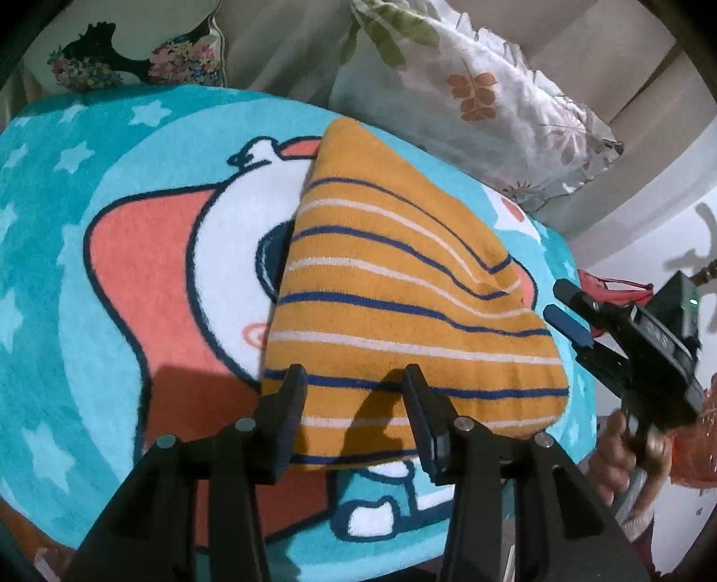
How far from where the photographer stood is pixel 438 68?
223 mm

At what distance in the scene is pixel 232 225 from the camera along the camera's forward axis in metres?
0.195

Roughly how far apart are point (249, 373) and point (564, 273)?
1.890 ft

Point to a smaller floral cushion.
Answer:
[135, 54]

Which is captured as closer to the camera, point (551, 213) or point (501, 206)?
point (501, 206)

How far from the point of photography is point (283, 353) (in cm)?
13.6

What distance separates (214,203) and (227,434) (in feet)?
0.620

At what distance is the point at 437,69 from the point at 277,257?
0.917 feet

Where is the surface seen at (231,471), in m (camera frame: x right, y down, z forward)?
(-0.031, 0.043, 0.055)

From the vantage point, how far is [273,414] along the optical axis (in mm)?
80

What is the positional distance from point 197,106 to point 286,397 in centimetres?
32.7

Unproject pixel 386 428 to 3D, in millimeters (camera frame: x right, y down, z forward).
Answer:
(17, 67, 131)

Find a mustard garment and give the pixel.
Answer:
[395, 278]

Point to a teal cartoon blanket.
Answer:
(67, 269)

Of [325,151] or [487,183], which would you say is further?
[487,183]

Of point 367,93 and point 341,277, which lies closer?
point 341,277

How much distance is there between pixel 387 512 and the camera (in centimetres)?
16.4

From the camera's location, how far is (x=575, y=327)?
0.636ft

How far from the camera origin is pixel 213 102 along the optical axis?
23.2cm

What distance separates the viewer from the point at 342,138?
0.208 m
